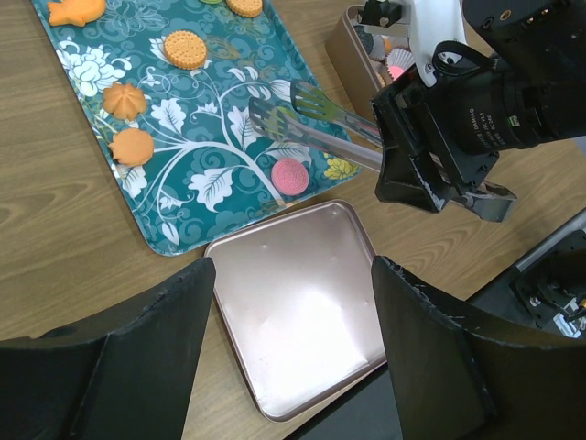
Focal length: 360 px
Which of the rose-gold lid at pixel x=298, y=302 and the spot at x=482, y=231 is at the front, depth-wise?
rose-gold lid at pixel x=298, y=302
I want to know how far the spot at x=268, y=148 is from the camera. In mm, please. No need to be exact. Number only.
409
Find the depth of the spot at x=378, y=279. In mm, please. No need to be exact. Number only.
140
